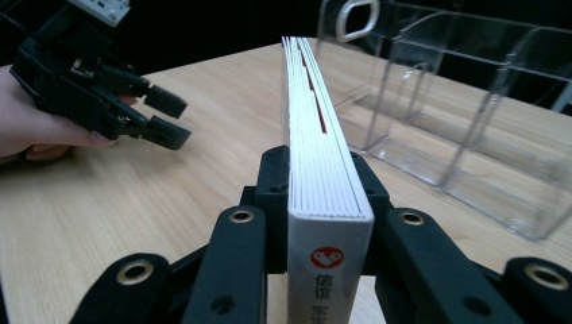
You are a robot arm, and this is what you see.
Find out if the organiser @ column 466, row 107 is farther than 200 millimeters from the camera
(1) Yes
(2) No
(1)
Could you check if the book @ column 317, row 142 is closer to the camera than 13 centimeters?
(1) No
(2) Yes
(2)
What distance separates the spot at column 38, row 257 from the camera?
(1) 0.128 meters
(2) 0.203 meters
(2)
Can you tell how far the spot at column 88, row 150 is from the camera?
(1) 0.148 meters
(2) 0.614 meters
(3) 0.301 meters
(3)
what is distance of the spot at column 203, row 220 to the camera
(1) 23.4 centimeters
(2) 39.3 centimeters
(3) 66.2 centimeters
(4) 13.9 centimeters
(1)
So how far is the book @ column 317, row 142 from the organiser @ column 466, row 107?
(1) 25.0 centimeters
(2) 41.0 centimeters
(2)
